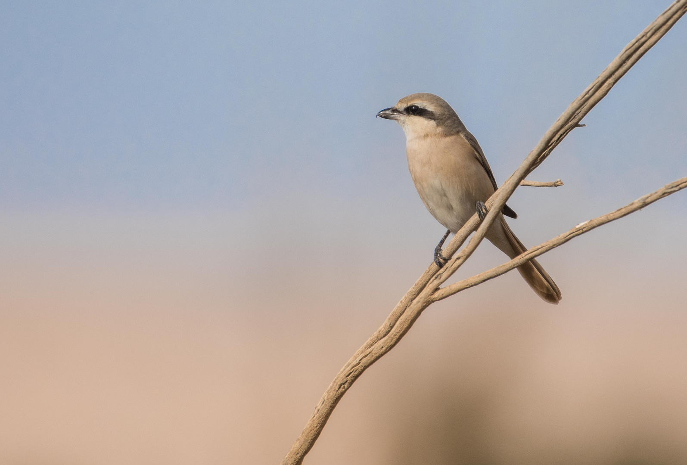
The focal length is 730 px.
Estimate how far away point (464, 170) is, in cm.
45.1
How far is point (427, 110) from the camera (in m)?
0.466
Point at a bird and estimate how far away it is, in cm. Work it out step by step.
Position in the image: (457, 179)
Opposite edges: (401, 99), (551, 303)
Size in the image = √((551 − 401)² + (303 − 99)²) = 253 px
Real size ≈ 15.9 cm
Distance = focal length × real size ÷ size in the image = 730 × 15.9 ÷ 253 = 45.9 cm
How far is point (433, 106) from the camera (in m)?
0.468
